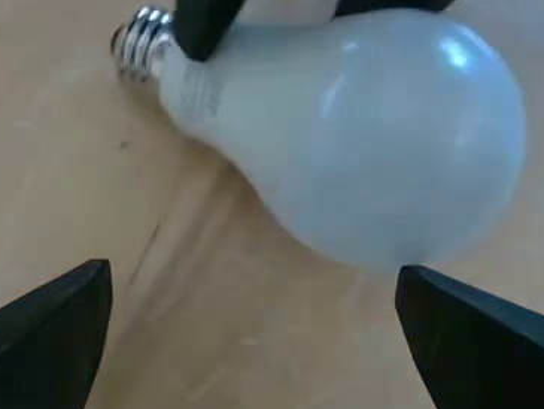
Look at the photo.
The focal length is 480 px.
deeper of the lightbulb at (349, 130) and the surface at (169, 405): The surface at (169, 405)
estimated depth of the surface at (353, 124): 98 mm
the surface at (154, 261) depth (from camera): 140 mm
excess range of the surface at (143, 88) relative to the surface at (443, 211): 51 mm
camera-to-surface at (356, 18) distance: 108 mm
